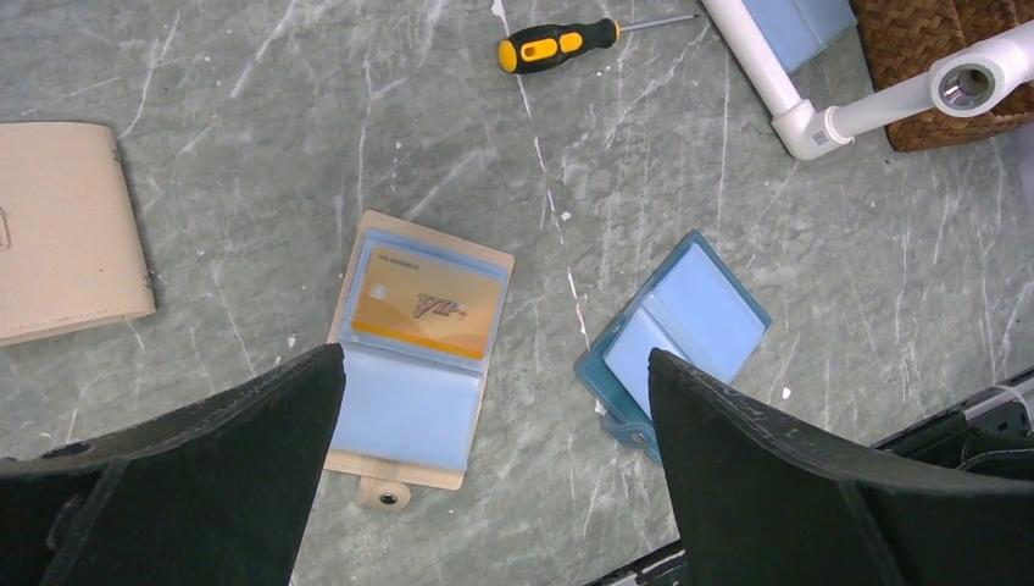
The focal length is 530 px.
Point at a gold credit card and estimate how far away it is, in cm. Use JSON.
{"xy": [428, 302], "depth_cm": 33.7}
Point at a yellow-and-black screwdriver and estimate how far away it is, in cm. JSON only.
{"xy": [540, 45], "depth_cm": 36.5}
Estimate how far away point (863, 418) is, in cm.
47.3
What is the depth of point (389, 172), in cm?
34.8
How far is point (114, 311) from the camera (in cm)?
26.9
